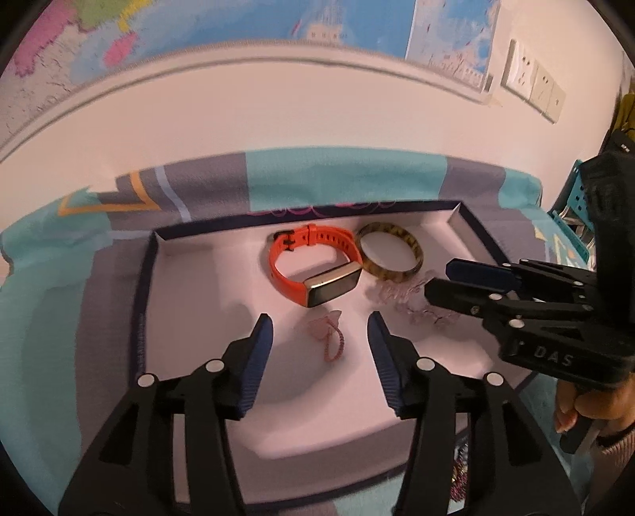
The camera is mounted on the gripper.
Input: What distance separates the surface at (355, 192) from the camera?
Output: About 10.6 inches
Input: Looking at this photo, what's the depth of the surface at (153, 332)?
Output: About 5.0 inches
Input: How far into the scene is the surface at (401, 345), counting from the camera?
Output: About 3.4 inches
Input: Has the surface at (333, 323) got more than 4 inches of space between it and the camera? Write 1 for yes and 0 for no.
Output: 1
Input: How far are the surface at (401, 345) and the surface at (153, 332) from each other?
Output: About 5.7 inches
